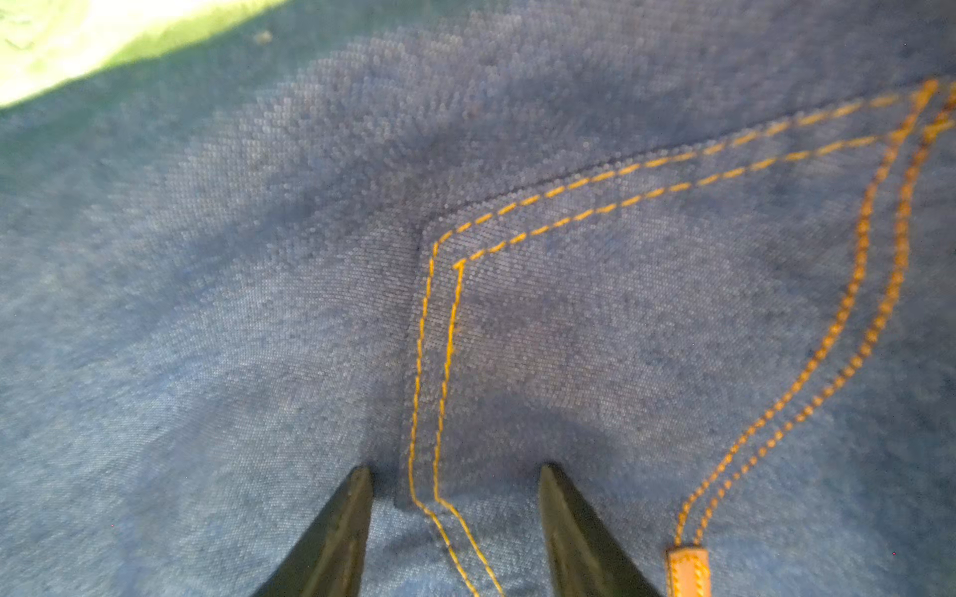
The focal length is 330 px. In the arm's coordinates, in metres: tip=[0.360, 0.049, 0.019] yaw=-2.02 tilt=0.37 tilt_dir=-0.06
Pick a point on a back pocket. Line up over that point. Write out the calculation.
Back pocket: at (672, 310)
Where the gripper would land: (452, 480)
Offset right in the picture ≈ 0.055 m
Offset up in the picture ≈ 0.048 m
Picture right, in the arm's axes = (cos(yaw), sin(yaw)) = (cos(-2.02), sin(-2.02)) = (-0.434, -0.901)
Picture up, in the arm's axes = (-sin(yaw), cos(yaw)) = (0.901, -0.434)
Move = offset right × picture right + offset up × picture up = 0.055 × (-0.434, -0.901) + 0.048 × (0.901, -0.434) = (0.019, -0.070) m
Target = tip + move = (0.360, 0.049) + (0.019, -0.070) = (0.379, -0.021) m
Distance to move = √(0.019² + (-0.070)²) = 0.073 m
Lined up before the move (within 0.02 m)? 0.073 ≥ 0.02, so no
